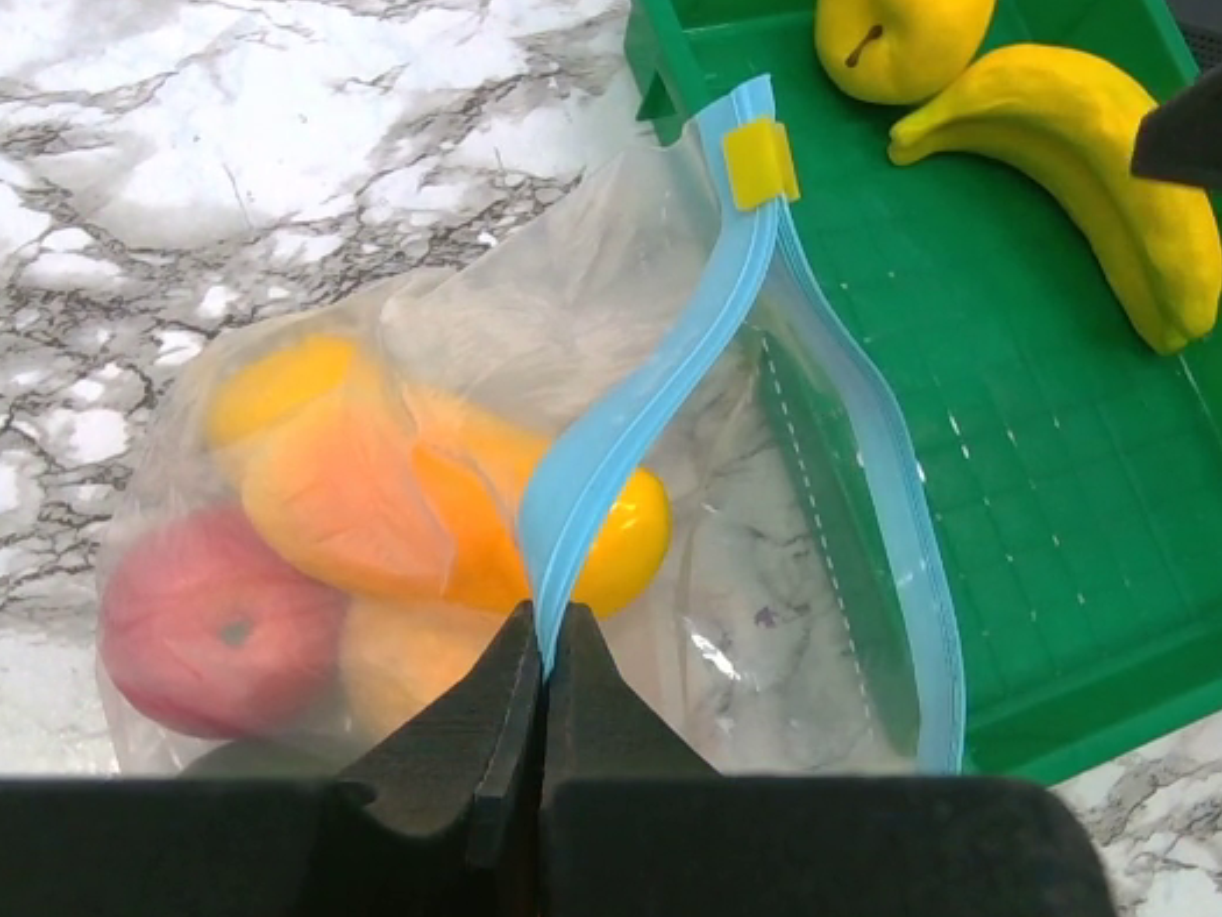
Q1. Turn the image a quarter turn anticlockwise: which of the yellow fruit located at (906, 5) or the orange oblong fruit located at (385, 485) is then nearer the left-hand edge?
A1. the yellow fruit

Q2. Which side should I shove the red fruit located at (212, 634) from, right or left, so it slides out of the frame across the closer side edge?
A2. right

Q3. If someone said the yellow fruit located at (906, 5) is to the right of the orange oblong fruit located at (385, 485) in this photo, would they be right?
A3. yes

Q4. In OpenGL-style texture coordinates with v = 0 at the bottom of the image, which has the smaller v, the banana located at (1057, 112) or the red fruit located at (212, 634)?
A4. the red fruit

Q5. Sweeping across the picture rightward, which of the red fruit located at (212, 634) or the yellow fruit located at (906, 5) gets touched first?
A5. the red fruit

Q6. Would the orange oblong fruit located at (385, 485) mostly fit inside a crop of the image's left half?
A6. yes

